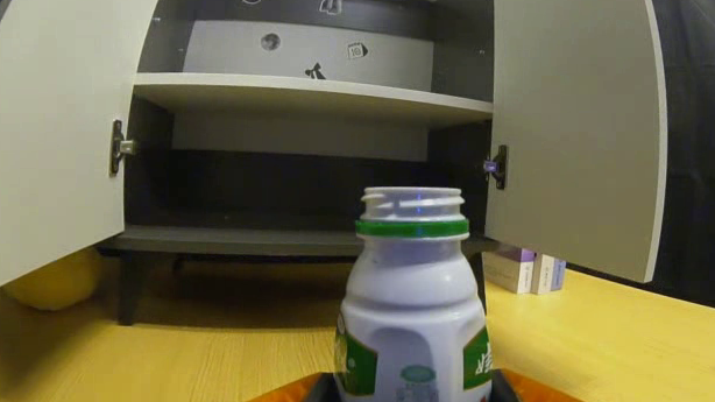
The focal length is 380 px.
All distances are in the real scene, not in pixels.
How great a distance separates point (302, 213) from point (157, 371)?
39.4 cm

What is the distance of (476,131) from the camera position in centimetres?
52.2

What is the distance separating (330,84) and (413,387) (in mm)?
382

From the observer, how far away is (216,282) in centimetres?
60.0

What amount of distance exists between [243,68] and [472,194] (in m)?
0.499

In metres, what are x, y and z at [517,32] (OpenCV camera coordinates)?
(0.201, -0.253, 0.407)

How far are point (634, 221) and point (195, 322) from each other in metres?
0.514

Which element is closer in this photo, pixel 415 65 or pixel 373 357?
pixel 373 357

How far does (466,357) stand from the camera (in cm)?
10.8

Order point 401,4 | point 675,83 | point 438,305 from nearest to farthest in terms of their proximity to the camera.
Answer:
point 438,305 < point 401,4 < point 675,83

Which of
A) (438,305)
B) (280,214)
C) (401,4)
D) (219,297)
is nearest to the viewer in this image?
(438,305)

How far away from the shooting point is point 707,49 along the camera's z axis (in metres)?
0.798

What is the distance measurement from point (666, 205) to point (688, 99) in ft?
1.541

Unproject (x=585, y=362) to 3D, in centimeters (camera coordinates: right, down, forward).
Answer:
(25.0, 21.1, 32.6)

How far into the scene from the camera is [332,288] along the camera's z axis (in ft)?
2.035

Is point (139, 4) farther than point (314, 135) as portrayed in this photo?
No

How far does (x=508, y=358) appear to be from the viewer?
0.357 meters

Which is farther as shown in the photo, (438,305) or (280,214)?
(280,214)

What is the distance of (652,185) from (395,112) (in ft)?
1.232

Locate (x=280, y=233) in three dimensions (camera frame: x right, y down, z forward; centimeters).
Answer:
(-9.9, 4.6, 46.4)

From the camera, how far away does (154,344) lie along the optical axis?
0.360m

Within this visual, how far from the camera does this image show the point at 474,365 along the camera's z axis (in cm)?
11.0

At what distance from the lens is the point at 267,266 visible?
2.365ft
